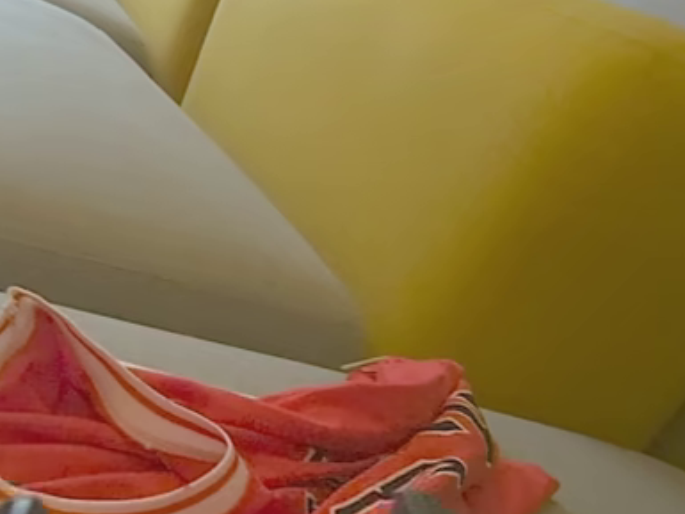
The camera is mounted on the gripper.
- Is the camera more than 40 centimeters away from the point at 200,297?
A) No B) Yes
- B
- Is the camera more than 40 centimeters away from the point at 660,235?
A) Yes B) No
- A
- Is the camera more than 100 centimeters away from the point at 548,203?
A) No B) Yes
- A
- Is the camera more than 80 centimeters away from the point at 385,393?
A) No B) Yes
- A
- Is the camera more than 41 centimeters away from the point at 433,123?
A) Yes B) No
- A
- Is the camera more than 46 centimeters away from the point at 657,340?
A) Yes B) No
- A
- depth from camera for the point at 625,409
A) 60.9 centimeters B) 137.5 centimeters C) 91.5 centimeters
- C
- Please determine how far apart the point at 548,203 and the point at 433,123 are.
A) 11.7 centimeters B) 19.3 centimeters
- B
